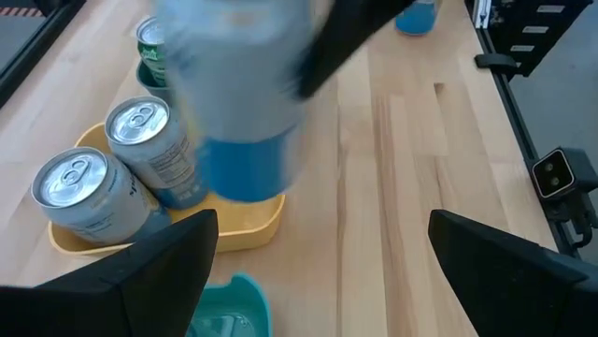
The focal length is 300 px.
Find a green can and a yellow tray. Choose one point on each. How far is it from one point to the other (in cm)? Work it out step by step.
Green can: pixel (150, 34), depth ≈ 31.9 cm
Yellow tray: pixel (248, 220), depth ≈ 33.8 cm
Gap across the image ≈ 22.4 cm
Depth gap = 33.8 - 31.9 = 1.9 cm
Straight-line distance = sqrt(gap across the image^2 + depth gap^2) = sqrt(22.4^2 + 1.9^2) = 22.5 cm
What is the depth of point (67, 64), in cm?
49.4
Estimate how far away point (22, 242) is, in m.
0.33
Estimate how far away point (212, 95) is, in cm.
11.3
